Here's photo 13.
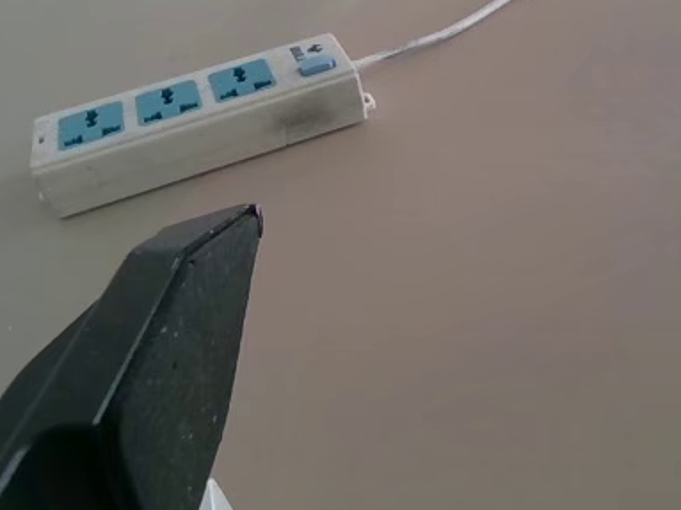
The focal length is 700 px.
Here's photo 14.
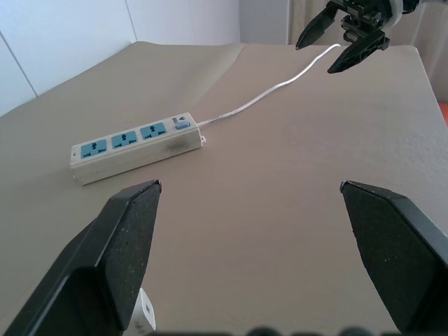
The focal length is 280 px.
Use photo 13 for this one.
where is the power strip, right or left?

left

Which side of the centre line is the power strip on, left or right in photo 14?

left

